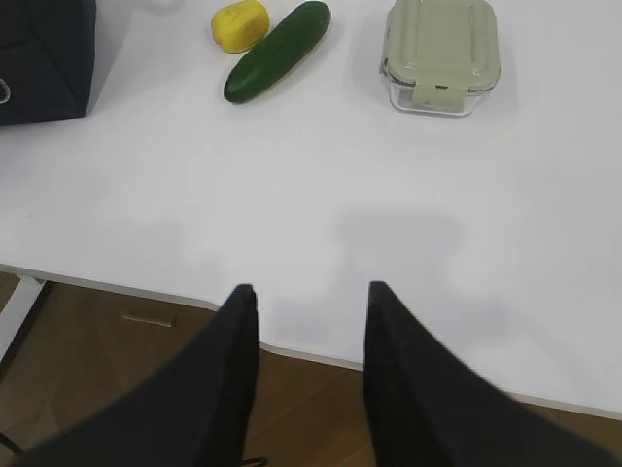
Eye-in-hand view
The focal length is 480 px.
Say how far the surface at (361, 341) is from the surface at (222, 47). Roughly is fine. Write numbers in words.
thirty-six centimetres
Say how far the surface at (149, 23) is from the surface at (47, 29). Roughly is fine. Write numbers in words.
seventeen centimetres
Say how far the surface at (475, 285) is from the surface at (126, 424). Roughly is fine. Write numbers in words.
thirty-five centimetres
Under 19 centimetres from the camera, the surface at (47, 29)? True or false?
false
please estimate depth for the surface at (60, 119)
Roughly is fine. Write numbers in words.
forty-seven centimetres
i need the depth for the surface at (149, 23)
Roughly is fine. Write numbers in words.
fifty-five centimetres
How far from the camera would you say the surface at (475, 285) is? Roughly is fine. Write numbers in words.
thirty-eight centimetres
